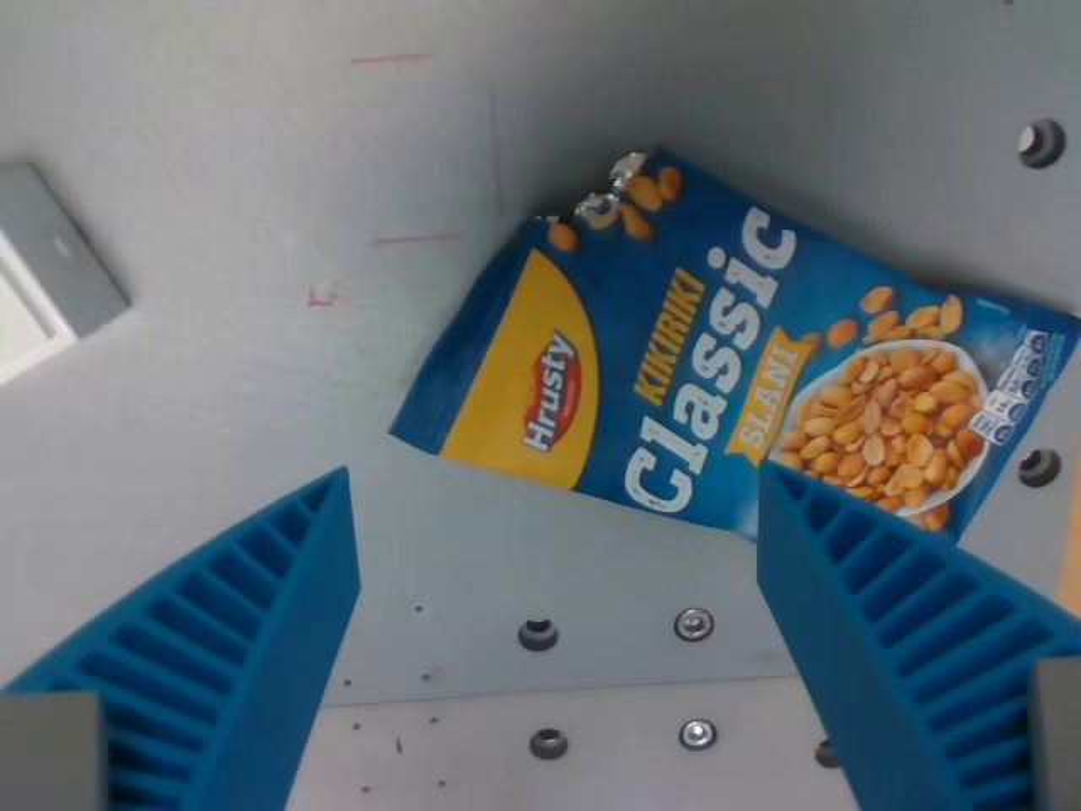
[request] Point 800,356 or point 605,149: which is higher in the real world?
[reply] Point 800,356 is higher.
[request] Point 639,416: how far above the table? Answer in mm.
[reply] It's 34 mm up.
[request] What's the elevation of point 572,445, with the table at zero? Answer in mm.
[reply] Its height is 35 mm.
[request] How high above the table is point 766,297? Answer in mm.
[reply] It's 41 mm up.
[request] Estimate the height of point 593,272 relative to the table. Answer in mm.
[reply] It's 32 mm up.
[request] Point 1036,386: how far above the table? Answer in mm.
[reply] Its height is 28 mm.
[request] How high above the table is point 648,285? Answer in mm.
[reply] Its height is 35 mm.
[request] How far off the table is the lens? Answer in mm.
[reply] It's 394 mm up.
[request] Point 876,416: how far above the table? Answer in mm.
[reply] It's 32 mm up.
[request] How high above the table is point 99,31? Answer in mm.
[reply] Its height is 0 mm.
